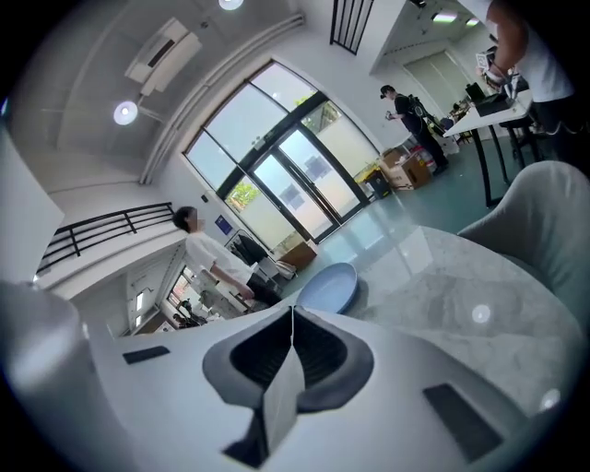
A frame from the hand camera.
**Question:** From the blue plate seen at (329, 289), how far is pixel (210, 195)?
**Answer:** 3.43 m.

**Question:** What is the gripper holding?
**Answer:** Nothing that can be seen.

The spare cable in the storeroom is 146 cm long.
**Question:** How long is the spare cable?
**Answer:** 146 cm

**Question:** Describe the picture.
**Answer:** A tilted fisheye view from a gripper over a grey marbled table with a blue plate, in a bright room with glass doors and a few people standing around.

